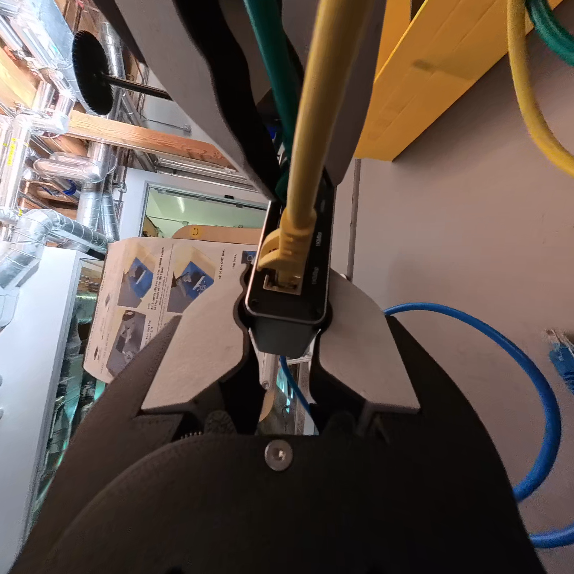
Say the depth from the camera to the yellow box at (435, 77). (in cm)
23.9 centimeters

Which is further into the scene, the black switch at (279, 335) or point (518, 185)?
Point (518, 185)

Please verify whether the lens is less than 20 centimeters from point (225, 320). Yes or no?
Yes

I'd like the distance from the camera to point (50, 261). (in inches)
90.0 inches

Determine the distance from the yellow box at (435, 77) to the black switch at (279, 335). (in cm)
30.9 centimeters

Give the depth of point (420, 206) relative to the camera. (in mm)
301 millimeters

